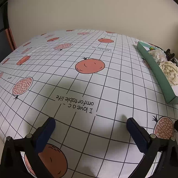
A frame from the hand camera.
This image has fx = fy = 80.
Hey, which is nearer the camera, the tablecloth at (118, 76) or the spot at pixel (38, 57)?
The tablecloth at (118, 76).

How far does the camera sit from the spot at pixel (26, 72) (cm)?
20 centimetres.

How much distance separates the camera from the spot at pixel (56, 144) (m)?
0.09 metres.

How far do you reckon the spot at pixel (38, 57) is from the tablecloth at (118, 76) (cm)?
27 centimetres.

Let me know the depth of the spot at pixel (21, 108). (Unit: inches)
5 inches.

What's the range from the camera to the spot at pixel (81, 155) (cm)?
8 centimetres.

